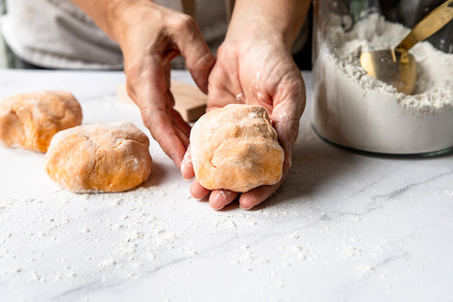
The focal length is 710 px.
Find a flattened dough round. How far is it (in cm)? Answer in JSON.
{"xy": [99, 158], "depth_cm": 63.9}
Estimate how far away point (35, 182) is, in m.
0.671
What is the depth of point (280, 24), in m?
0.734
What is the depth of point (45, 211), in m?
0.624
